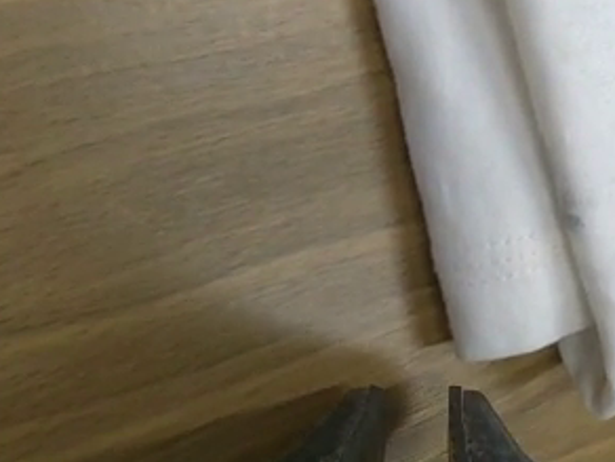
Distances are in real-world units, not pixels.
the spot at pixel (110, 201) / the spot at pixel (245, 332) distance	1.2 in.
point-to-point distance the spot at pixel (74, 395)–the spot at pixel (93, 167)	1.3 in.
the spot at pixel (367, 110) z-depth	5.7 in.
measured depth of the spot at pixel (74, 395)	5.0 in.
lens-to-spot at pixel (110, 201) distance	5.0 in.
